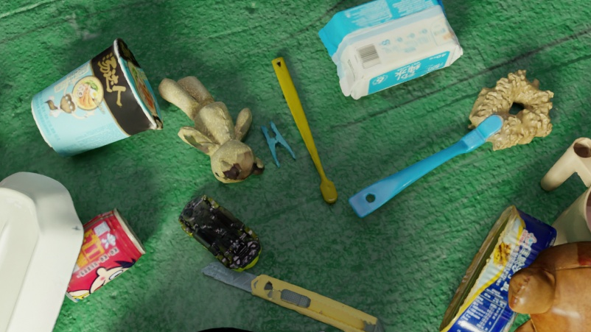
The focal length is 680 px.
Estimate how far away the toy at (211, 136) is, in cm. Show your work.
Edge pixels: (192, 76), (238, 182)
Physical span parallel to the image plane ≈ 13.1 cm
Span in the image = √((238 − 192)² + (182 − 76)²) = 116 px
Distance = focal length × physical span / span in the image = 680 × 13.1 / 116 = 76.8 cm
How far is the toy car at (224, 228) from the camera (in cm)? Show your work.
Edge pixels: (187, 203), (255, 264)
Physical span parallel to the image plane ≈ 10.0 cm
Span in the image = √((255 − 187)² + (264 − 203)²) = 91 px
Distance = focal length × physical span / span in the image = 680 × 10.0 / 91 = 74.7 cm
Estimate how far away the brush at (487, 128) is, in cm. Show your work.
Edge pixels: (348, 199), (552, 107)
Physical span parallel to the image plane ≈ 23.7 cm
Span in the image = √((552 − 348)² + (199 − 107)²) = 224 px
Distance = focal length × physical span / span in the image = 680 × 23.7 / 224 = 71.9 cm
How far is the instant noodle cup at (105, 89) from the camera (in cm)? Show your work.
Edge pixels: (45, 142), (146, 77)
Physical span parallel to the image plane ≈ 13.6 cm
Span in the image = √((146 − 45)² + (142 − 77)²) = 120 px
Distance = focal length × physical span / span in the image = 680 × 13.6 / 120 = 77.1 cm
